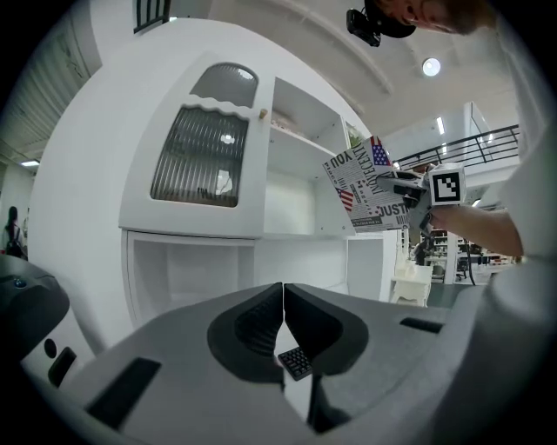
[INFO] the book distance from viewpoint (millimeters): 290
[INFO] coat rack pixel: Coat rack not found.
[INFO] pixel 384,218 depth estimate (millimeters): 302
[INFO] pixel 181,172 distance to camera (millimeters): 218
